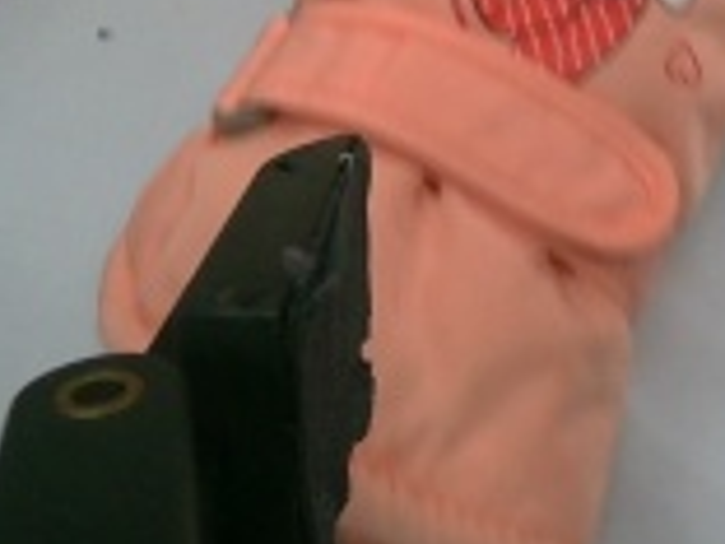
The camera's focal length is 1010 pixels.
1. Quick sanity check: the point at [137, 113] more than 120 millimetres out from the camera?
yes
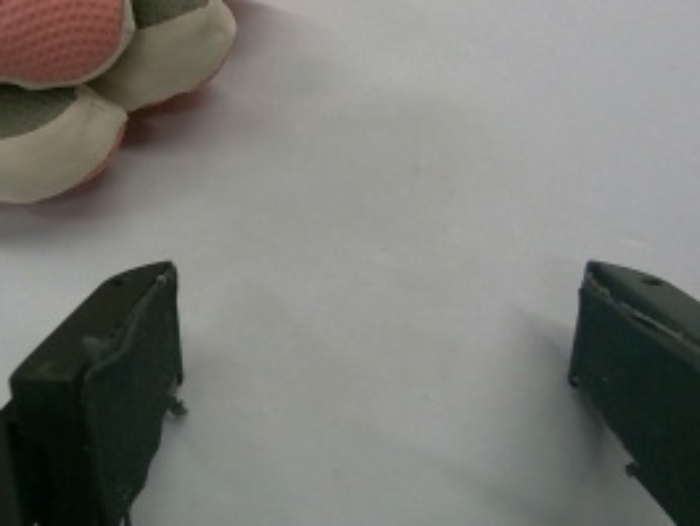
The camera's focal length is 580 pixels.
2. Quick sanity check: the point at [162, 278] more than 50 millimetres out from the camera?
yes
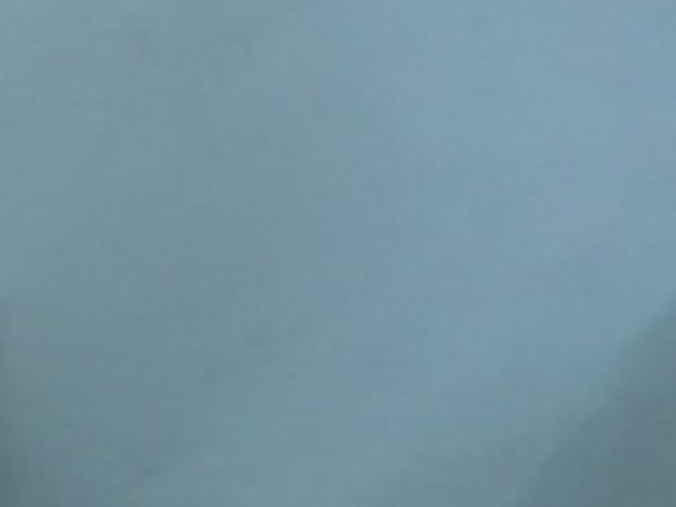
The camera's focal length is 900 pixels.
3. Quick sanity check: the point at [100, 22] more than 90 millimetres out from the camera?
yes
